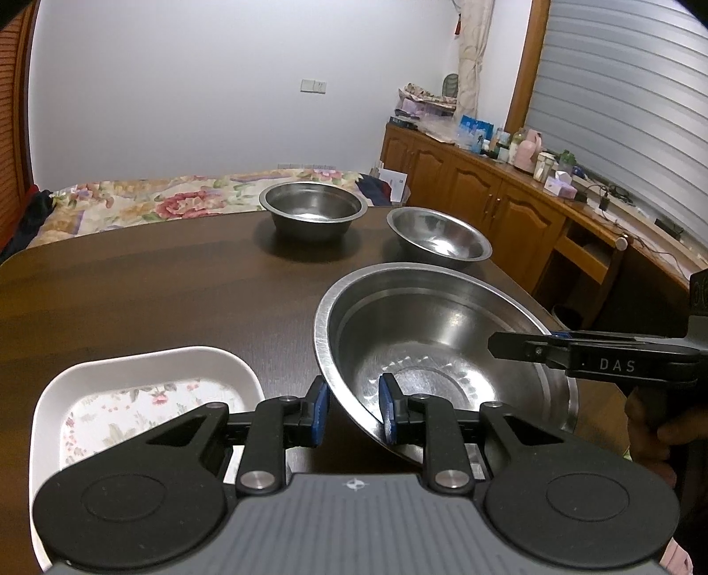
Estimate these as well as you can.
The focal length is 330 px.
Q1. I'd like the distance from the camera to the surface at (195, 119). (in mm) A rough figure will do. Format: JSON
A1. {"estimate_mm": 1614}

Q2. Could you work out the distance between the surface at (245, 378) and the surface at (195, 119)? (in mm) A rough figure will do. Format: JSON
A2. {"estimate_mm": 2085}

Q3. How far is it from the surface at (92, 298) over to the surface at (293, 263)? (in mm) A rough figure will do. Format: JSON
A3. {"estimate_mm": 220}

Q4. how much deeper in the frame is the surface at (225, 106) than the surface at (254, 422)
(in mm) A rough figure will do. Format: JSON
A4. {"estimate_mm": 1569}

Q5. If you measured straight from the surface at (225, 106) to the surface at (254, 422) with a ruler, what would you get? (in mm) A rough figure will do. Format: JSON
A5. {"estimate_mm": 2172}

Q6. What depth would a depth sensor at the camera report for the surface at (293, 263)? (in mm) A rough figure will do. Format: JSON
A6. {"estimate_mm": 347}

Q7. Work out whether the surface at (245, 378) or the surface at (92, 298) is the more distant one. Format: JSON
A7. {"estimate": "surface at (92, 298)"}

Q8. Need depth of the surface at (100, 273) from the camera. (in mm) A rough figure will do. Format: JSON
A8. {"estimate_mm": 275}

